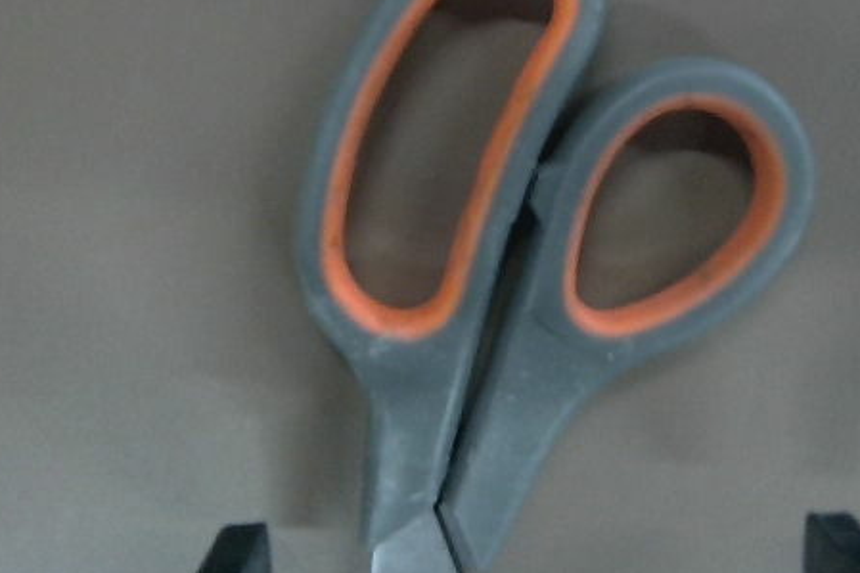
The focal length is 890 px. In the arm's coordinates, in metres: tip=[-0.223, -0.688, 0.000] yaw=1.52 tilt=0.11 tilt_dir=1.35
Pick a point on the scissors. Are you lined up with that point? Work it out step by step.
Scissors: at (447, 491)
Where the gripper would land: (531, 538)
Offset right in the image ≈ -0.016 m
Offset up in the image ≈ 0.013 m
Image right, in the arm's axes = (cos(yaw), sin(yaw)) = (cos(1.52), sin(1.52)) = (0.051, 0.999)
Image up, in the arm's axes = (-sin(yaw), cos(yaw)) = (-0.999, 0.051)
Move = offset right · image right + offset up · image up = -0.016 · (0.051, 0.999) + 0.013 · (-0.999, 0.051) = (-0.014, -0.015) m
Goal = tip + move = (-0.223, -0.688) + (-0.014, -0.015) = (-0.237, -0.703) m
Length of the move = √((-0.014)² + (-0.015)²) = 0.021 m
Lined up (within 0.02 m)? 0.021 ≥ 0.02, so no
